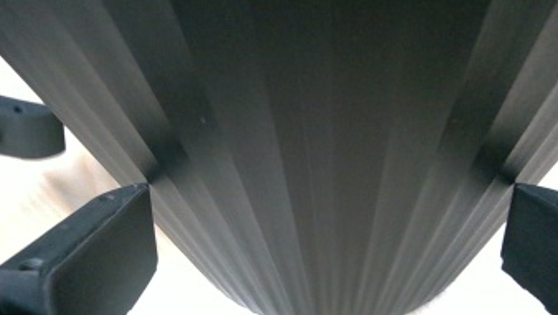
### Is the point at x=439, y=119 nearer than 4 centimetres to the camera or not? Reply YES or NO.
NO.

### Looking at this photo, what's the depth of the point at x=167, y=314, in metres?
0.186 metres or so.

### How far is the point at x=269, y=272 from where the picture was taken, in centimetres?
The point at x=269, y=272 sits about 10.2 centimetres away.

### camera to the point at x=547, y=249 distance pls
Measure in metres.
I'd say 0.072 metres.

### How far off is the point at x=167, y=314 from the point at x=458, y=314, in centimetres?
Close to 14.7 centimetres.

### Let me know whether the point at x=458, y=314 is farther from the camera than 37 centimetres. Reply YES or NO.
NO.

